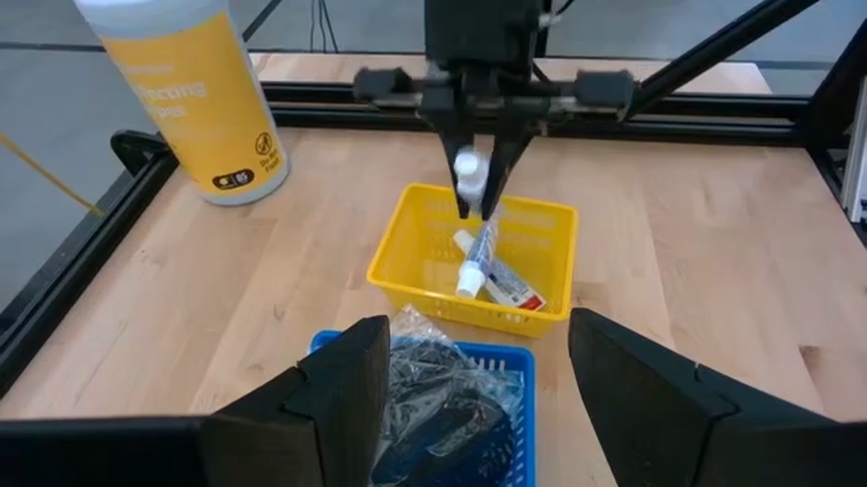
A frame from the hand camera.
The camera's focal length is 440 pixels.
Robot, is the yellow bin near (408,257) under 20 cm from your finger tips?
No.
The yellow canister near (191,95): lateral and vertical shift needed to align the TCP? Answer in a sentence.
It needs 22.1 cm left and 5.1 cm up.
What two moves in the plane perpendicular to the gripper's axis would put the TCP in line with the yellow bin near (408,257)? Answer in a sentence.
The gripper should go 3.7 cm left and 8.7 cm down.
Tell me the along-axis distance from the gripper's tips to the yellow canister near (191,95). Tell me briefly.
Approximately 29.7 cm.
